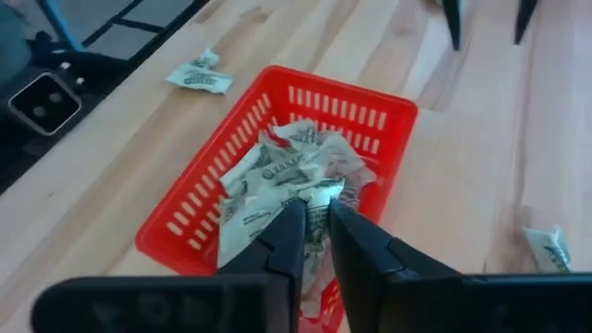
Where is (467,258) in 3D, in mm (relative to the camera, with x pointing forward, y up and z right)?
(192, -60, 111)

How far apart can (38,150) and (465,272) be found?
36.3 cm

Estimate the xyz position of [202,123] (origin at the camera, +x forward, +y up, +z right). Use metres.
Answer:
(0.278, 0.039, -0.085)

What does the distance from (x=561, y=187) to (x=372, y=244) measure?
0.726ft

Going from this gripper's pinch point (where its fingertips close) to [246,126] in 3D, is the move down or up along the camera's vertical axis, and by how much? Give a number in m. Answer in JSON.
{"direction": "up", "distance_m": 0.047}

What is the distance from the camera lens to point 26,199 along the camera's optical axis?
0.250 m

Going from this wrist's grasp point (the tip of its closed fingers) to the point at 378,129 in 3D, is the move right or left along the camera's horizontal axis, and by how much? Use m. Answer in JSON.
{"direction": "right", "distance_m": 0.049}

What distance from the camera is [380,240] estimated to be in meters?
0.072

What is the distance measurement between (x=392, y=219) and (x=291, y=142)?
0.294 feet

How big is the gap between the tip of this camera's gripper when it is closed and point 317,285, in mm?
83

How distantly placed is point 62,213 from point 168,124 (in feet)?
0.364

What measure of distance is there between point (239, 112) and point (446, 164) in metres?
0.160

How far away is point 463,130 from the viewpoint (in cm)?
24.6

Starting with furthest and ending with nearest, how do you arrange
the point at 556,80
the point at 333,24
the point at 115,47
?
the point at 115,47 > the point at 333,24 > the point at 556,80

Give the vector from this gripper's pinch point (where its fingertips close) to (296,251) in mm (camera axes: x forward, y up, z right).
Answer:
(-39, -1, -10)

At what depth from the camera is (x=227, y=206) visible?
8.06 inches

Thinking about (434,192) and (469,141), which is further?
(469,141)

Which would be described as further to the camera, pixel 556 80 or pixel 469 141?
pixel 556 80

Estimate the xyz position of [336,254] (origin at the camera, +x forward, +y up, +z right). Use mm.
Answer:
(93, -27, 13)

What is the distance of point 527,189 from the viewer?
0.700ft

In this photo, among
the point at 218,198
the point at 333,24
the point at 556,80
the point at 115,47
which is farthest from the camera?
the point at 115,47

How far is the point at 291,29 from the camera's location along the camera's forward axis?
343mm

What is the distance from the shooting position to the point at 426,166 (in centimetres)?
23.1

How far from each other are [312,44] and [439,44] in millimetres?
131

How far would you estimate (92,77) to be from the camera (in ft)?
1.056

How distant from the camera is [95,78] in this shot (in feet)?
1.056
